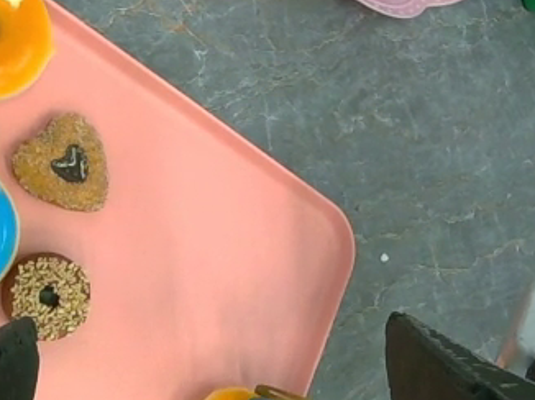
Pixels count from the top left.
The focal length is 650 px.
Suppose someone pokes the sesame donut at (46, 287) so it slides right in the picture; does it go away from the centre or toward the centre of the frame? Return JSON.
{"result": "toward the centre"}
After a horizontal flip of this photo, the sesame donut would be on which side of the gripper: left or right? Return JSON.
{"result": "right"}
